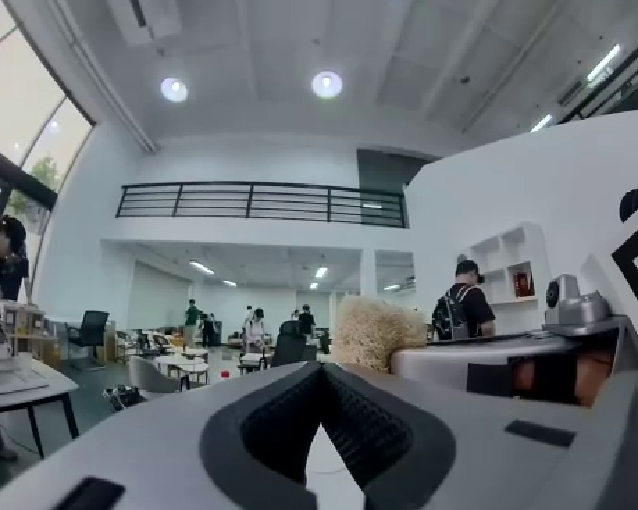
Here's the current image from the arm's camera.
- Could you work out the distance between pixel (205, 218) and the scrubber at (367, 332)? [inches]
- 162.1 in.
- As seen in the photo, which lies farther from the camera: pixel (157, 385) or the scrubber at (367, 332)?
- Pixel (157, 385).
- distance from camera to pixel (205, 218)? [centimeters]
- 357.6 cm.
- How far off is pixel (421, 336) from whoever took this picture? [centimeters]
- 12.9 cm.
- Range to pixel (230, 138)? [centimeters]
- 419.9 cm.
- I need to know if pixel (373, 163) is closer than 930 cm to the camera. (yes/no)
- Yes.
